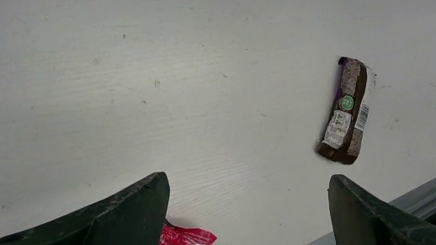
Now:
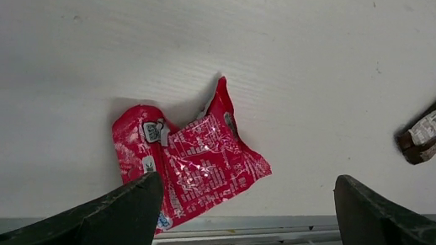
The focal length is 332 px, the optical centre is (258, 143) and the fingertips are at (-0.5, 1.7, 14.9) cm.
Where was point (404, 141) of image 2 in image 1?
[326, 151]
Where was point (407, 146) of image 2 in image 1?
[332, 154]
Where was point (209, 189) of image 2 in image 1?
out of view
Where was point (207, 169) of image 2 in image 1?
out of view
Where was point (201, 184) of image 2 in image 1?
out of view
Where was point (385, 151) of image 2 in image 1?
[317, 167]
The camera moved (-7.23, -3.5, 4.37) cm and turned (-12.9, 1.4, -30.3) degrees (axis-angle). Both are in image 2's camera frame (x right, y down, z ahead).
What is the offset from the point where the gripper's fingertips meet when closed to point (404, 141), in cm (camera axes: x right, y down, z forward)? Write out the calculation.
Same point in image 1: (326, 151)
Lens distortion: small
Without the rotation = (326, 151) rotated by (12.9, -1.4, 30.3) degrees = (324, 111)
Disparity in x = 324 - 404 = -80 px
Pixels from centre = 324 - 258 = 66 px
Depth = (focal length * move right - pixels from centre * move ahead) / disparity = (332 * (-7.23) - 66 * 4.37) / (-80) = (-2400.36 - 288.42) / (-80) = -2688.78 / (-80) = 33.6 cm
Right of the camera = (x - centre x) * depth / focal length = (404 - 258) * 33.6 / 332 = 14.8 cm
Down from the camera = (y - centre y) * depth / focal length = (141 - 143) * 33.6 / 332 = -0.2 cm
Offset = (right, down, depth) - fingertips = (14.8, -0.2, 33.6) - (-0.5, 1.7, 14.9) = (15.3, -1.9, 18.7) cm
Between the fingers? no
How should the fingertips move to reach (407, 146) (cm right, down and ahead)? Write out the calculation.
Same point in image 1: (332, 154)
Lens distortion: small
Without the rotation = (332, 154) rotated by (12.9, -1.4, 30.3) degrees = (328, 116)
Disparity in x = 328 - 407 = -79 px
Pixels from centre = 328 - 258 = 70 px
Depth = (focal length * move right - pixels from centre * move ahead) / disparity = (332 * (-7.23) - 70 * 4.37) / (-79) = (-2400.36 - 305.9) / (-79) = -2706.26 / (-79) = 34.3 cm
Right of the camera = (x - centre x) * depth / focal length = (407 - 258) * 34.3 / 332 = 15.4 cm
Down from the camera = (y - centre y) * depth / focal length = (146 - 143) * 34.3 / 332 = 0.3 cm
Offset = (right, down, depth) - fingertips = (15.4, 0.3, 34.3) - (-0.5, 1.7, 14.9) = (15.9, -1.4, 19.4) cm
Between the fingers? no
